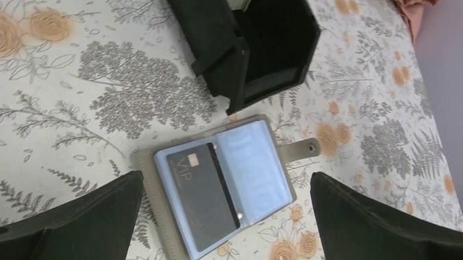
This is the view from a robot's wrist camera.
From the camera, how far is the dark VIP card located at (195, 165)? Depth: 26.0 cm.
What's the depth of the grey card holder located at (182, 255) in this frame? The camera is 24.0 cm from the grey card holder located at (182, 255).
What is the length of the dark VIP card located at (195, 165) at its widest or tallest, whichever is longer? About 8.4 cm, I think.
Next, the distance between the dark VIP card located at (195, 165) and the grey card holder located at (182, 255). Looks like 7.5 cm.
